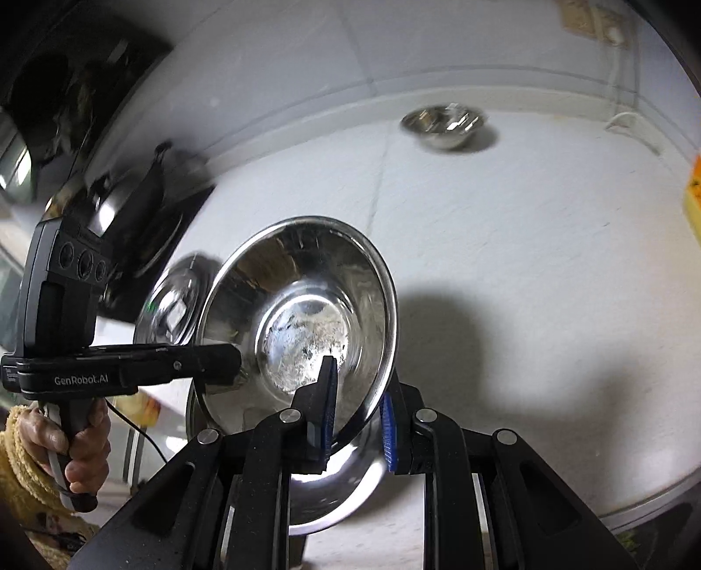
Prompt: Which of the surface at (468, 214) and the surface at (564, 397) is at the greater distance from the camera?
Response: The surface at (468, 214)

Prompt: Give me the range from the camera to the surface at (279, 276). Measure in m. A rough figure will do.
Response: 0.16 m

Prompt: camera to the surface at (147, 252) distance pls
Measure in m. A rough figure will do.
Response: 0.50 m

Prompt: Would you say the surface at (297, 436) is behind the surface at (211, 215), depth-wise, from the camera's view?
Response: No

Prompt: Depth reading at the surface at (443, 272) (m)? A rough figure will do.
Response: 0.22 m

Prompt: Determine the distance from the surface at (468, 214) to the surface at (147, 252). Measure in m. A rough figure will do.
Response: 0.66 m

